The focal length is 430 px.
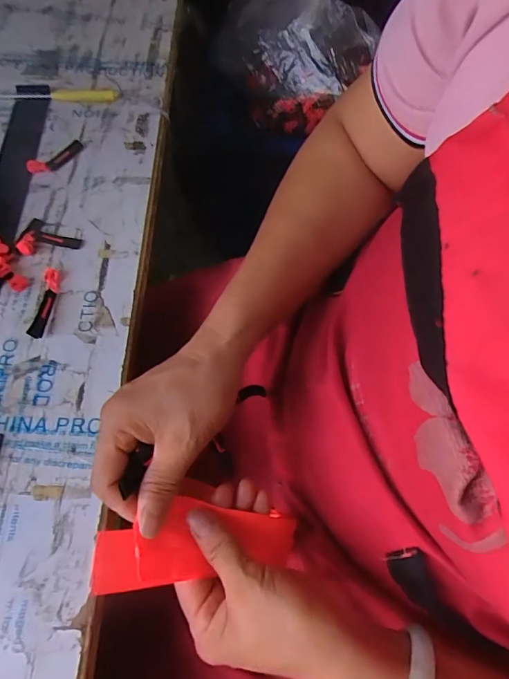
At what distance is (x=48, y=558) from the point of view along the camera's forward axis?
0.309 m

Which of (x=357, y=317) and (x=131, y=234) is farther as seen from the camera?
(x=131, y=234)

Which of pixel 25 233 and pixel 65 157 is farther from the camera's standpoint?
pixel 65 157

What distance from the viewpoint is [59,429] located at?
34.8 centimetres

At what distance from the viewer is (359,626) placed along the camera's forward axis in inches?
9.91

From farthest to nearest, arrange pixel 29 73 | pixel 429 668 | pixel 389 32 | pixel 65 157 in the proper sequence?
1. pixel 29 73
2. pixel 65 157
3. pixel 389 32
4. pixel 429 668

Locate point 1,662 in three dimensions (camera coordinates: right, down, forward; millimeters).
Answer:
(-166, 211, 282)

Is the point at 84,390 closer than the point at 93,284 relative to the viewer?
Yes

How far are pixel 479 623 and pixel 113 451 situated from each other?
0.251 m

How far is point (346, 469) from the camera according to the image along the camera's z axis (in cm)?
29.8

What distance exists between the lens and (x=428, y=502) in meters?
0.242

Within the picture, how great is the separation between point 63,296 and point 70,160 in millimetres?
168

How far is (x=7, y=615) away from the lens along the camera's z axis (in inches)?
11.54

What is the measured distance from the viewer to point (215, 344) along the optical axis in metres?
0.278

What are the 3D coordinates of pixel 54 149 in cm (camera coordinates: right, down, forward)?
(-22.1, -21.0, 47.6)

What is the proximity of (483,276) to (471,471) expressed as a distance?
9.7 centimetres

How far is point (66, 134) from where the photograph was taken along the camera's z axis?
48.5 cm

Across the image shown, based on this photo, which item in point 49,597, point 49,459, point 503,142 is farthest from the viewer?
point 49,459

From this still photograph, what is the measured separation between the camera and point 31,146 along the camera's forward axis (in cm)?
48.3

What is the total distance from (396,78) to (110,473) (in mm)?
290

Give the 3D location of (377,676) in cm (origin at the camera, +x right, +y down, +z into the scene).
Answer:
(6.5, 17.8, 22.9)

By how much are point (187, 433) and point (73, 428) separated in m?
0.137

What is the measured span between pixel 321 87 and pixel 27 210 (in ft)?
1.546
